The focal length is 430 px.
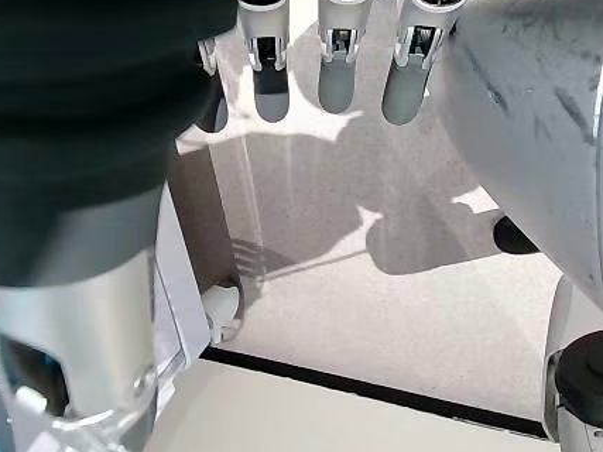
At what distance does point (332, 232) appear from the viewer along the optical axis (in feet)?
2.659

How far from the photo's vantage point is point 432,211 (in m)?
0.726

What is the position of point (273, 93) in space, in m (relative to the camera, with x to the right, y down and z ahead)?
(-0.011, -0.052, 0.170)

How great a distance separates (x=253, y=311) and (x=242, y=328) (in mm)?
64

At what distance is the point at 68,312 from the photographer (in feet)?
0.211

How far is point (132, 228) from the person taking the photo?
63 millimetres

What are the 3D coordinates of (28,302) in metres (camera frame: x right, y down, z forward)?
(-0.038, 0.011, 0.062)

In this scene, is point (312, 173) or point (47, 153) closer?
point (47, 153)

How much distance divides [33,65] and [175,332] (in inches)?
29.44

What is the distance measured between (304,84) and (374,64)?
119 millimetres

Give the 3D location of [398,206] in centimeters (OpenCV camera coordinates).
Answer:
(17.0, -3.2, 74.4)

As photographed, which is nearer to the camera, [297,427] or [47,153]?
[47,153]

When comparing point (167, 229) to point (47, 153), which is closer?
point (47, 153)

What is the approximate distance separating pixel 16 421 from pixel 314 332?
570 millimetres

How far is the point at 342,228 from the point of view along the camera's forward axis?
800mm

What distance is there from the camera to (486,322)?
2.606ft

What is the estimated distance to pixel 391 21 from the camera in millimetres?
606

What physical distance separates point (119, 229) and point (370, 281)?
2.614 ft

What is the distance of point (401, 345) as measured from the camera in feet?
2.892

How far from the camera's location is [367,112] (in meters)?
0.682

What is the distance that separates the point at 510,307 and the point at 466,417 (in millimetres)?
255
